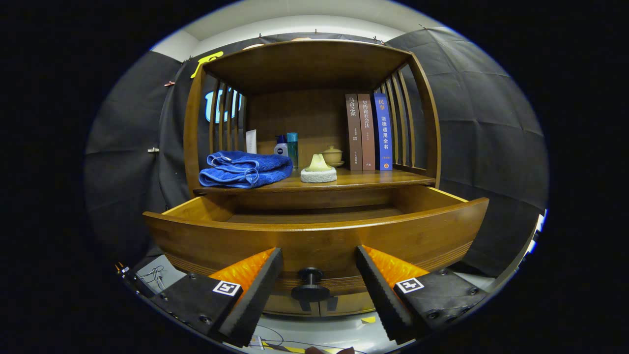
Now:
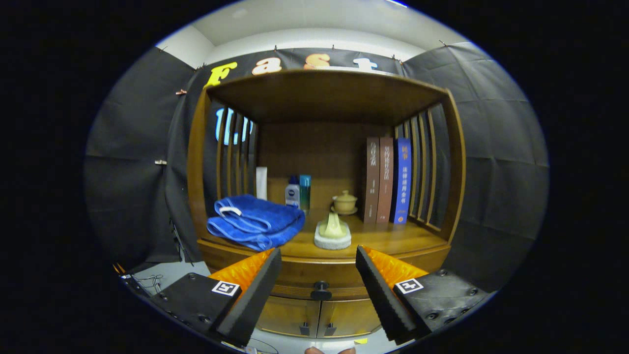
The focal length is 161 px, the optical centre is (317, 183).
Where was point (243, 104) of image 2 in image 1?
[234, 77]
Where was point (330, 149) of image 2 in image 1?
[314, 112]
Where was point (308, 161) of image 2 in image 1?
[294, 123]
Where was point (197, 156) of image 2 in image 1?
[194, 114]
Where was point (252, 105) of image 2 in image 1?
[241, 77]
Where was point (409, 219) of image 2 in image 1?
[395, 166]
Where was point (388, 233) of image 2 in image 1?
[376, 175]
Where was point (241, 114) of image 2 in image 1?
[231, 87]
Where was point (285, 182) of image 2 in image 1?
[273, 143]
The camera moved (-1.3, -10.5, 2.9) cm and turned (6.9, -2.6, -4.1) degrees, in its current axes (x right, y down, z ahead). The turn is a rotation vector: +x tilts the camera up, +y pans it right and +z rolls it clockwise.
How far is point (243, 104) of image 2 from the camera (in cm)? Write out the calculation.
Same point in image 1: (234, 77)
Lens distortion: too large to triangulate
Estimated depth ≈ 35.6 cm
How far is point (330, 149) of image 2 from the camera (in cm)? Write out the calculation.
Same point in image 1: (314, 112)
Lens distortion: too large to triangulate
Estimated depth ≈ 57.3 cm
